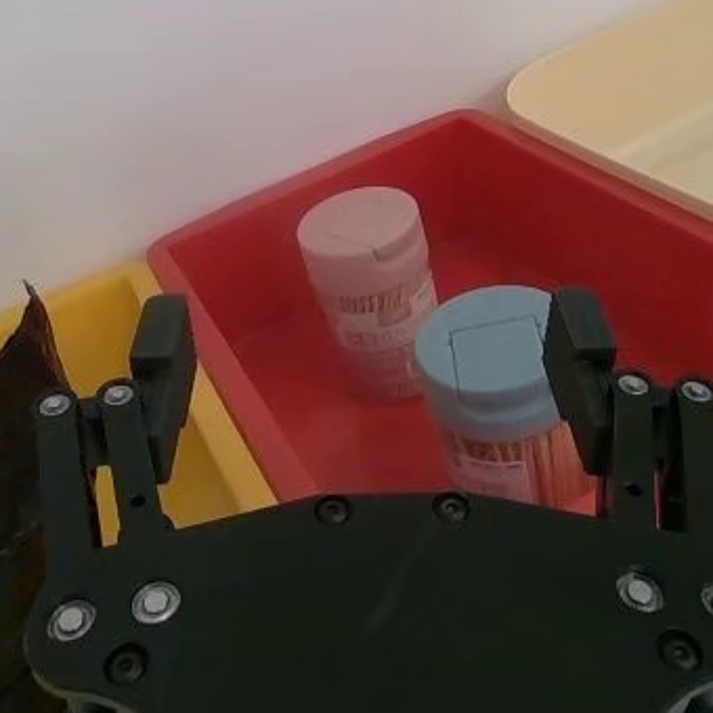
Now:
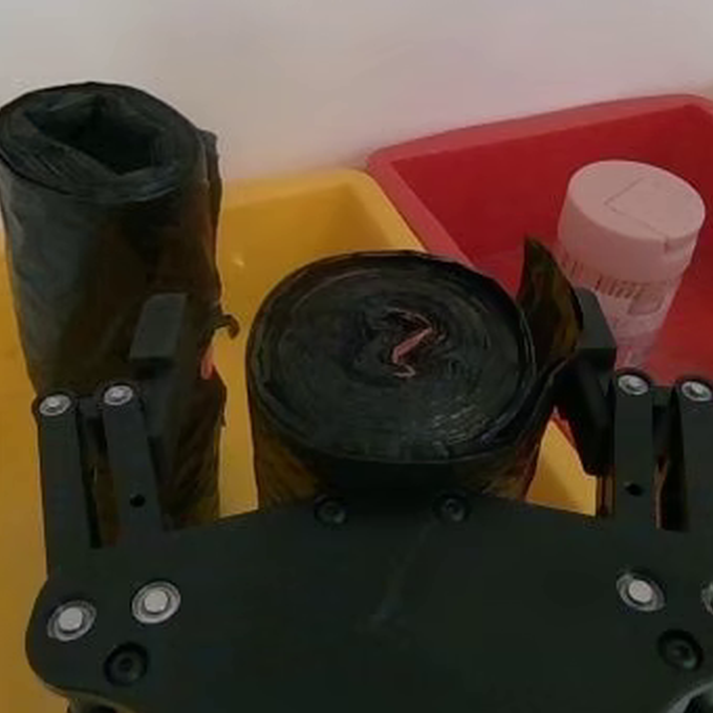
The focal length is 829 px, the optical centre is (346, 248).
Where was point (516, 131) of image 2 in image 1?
[287, 187]
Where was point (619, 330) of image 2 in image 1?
[382, 343]
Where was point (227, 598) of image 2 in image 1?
on the gripper
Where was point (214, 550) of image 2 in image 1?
on the gripper
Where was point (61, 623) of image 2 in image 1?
on the gripper
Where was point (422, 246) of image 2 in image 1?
hidden
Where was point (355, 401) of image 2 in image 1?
out of view
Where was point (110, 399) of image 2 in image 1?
on the gripper
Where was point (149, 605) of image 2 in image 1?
on the gripper
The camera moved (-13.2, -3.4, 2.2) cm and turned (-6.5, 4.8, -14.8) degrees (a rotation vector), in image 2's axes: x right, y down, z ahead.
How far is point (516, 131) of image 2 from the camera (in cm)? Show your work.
In image 1: (287, 187)
Lens distortion: small
With the camera's turn undone = (287, 187) rotated by (6.5, -4.8, 14.8) degrees = (246, 69)
Disparity in x = 246 - 516 = -270 px
Pixels from centre = 246 - 346 = -100 px
Depth = (focal length * move right - pixels from centre * move ahead) / disparity = (829 * (-13.2) - (-100) * 2.2) / (-270) = (-10942.8 - (-220)) / (-270) = -10722.8 / (-270) = 39.7 cm
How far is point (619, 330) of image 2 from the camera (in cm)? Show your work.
In image 1: (382, 343)
Lens distortion: small
With the camera's turn undone = (382, 343) rotated by (6.5, -4.8, 14.8) degrees = (300, 247)
Disparity in x = 300 - 619 = -319 px
Pixels from centre = 300 - 346 = -46 px
Depth = (focal length * move right - pixels from centre * move ahead) / disparity = (829 * (-13.2) - (-46) * 2.2) / (-319) = (-10942.8 - (-101.2)) / (-319) = -10841.6 / (-319) = 34.0 cm
